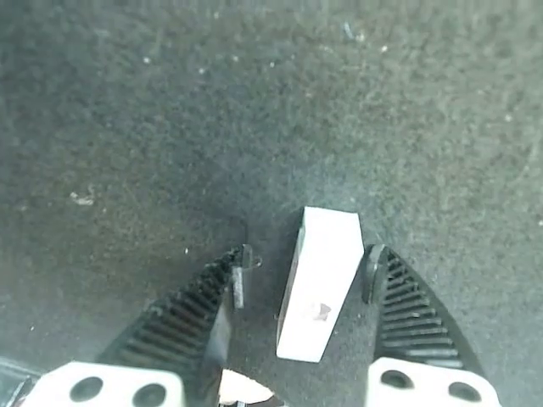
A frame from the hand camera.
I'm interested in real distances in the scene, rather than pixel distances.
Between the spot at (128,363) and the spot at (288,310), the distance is 5.8 cm.
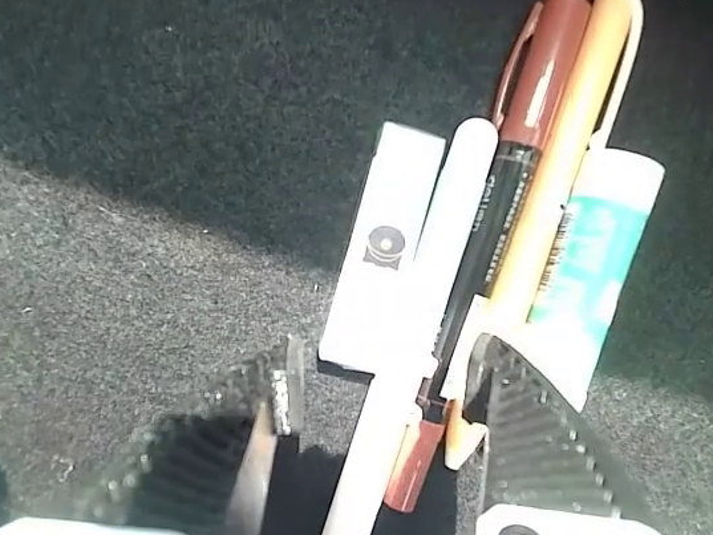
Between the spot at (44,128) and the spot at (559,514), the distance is 15.3 cm.
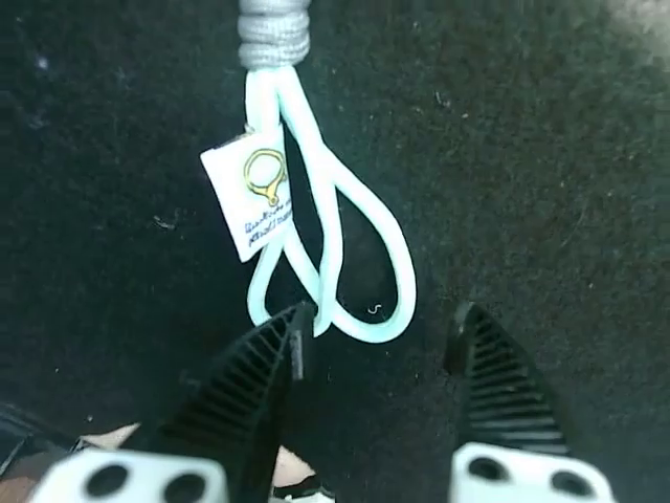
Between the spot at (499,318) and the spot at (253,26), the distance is 11.4 cm.
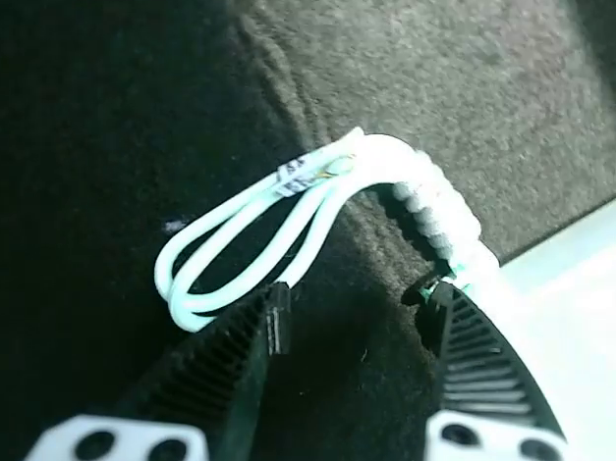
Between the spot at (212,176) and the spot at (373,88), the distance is 6.2 cm.
